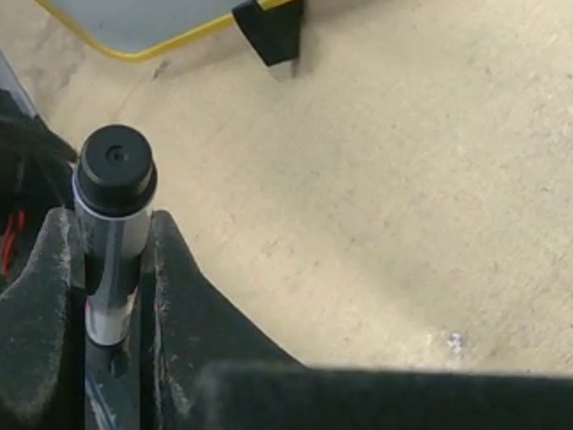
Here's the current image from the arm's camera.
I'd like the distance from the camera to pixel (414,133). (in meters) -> That's 0.298 meters.
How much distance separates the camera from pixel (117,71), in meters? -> Around 0.463 meters.
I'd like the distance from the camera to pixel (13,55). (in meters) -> Roughly 0.592 meters from the viewpoint.
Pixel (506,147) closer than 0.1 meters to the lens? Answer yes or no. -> No.
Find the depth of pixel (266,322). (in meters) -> Somewhere near 0.334 meters.
